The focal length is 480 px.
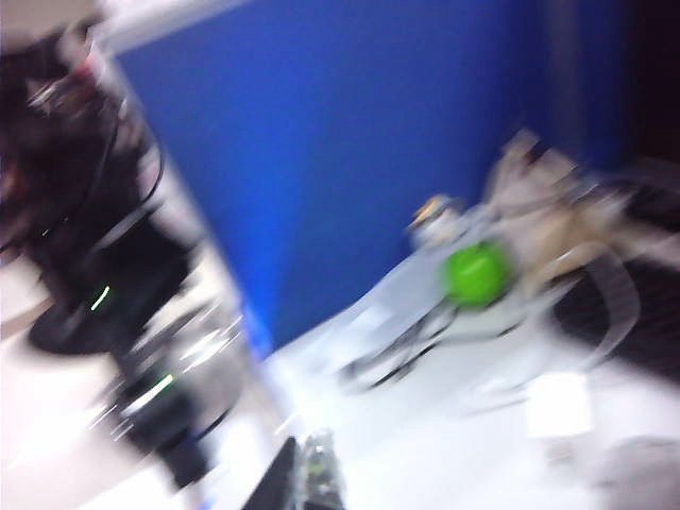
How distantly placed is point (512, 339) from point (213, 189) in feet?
1.336

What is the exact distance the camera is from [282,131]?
601 mm

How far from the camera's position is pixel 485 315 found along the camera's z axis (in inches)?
24.80

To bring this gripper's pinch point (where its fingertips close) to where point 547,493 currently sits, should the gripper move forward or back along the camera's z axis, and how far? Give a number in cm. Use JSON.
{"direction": "forward", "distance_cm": 33.1}

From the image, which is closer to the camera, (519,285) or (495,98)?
(519,285)

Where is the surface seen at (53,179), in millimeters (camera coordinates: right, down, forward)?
(-218, -56, 362)

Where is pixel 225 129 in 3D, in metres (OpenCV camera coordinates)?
(-0.143, -0.147, 0.574)

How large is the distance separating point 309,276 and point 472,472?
337 millimetres

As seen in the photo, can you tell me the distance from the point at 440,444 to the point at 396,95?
0.437 metres

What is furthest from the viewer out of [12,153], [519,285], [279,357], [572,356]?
[279,357]

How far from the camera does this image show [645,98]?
1.603 ft

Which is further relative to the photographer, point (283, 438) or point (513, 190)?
point (513, 190)

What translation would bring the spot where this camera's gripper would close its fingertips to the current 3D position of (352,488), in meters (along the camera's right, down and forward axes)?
(0.015, 0.202, 0.399)

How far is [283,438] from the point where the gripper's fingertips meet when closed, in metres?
0.519

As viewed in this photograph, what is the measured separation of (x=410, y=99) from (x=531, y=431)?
43.7cm

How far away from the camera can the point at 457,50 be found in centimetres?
66.0

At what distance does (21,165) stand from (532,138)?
686mm

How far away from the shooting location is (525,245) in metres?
0.636

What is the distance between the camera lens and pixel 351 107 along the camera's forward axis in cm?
62.8

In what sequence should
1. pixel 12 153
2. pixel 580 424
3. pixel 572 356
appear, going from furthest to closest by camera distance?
1. pixel 572 356
2. pixel 580 424
3. pixel 12 153

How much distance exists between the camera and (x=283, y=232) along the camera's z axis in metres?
0.652

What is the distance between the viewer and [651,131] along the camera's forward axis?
500 millimetres

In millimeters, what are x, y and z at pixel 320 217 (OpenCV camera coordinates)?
(-36, -50, 666)

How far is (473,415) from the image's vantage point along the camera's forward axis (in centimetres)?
51.5

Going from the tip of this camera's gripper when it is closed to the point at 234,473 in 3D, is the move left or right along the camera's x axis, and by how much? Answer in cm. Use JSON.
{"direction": "left", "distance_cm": 12.0}

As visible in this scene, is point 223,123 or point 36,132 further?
point 223,123

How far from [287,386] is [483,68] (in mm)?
521
